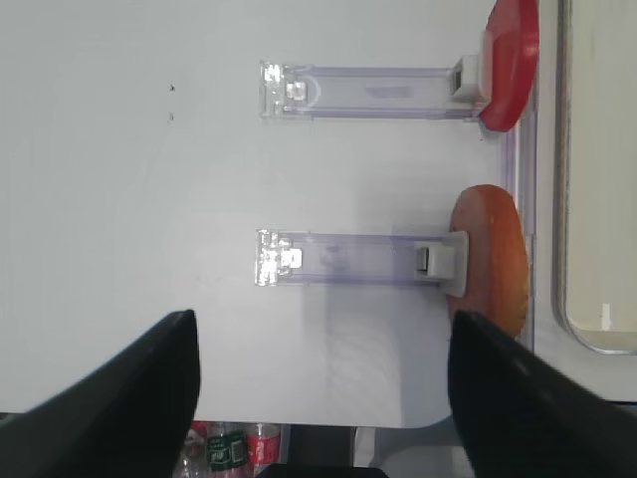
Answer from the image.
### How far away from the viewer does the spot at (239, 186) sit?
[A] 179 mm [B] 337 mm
B

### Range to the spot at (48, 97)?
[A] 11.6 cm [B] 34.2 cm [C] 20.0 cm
B

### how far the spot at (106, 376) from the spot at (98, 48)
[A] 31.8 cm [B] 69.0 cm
A

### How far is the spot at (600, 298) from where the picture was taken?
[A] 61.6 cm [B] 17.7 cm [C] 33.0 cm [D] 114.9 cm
C

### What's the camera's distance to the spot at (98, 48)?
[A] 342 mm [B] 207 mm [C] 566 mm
A

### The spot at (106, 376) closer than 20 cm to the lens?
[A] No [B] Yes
B

